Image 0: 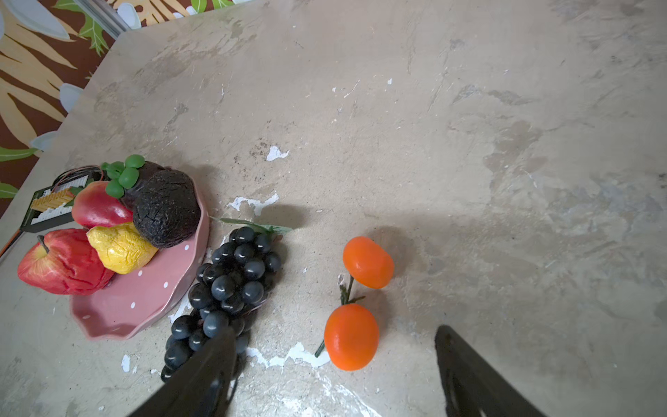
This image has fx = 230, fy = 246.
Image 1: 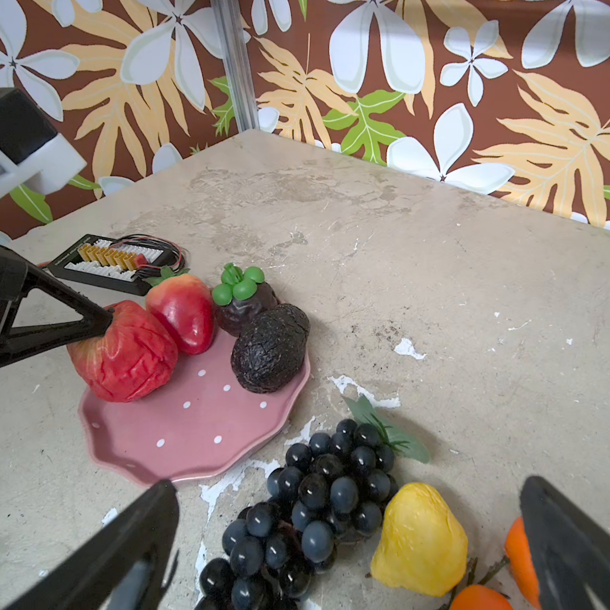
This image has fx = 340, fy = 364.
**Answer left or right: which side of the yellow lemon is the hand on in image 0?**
right

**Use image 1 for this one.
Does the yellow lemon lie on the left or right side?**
right

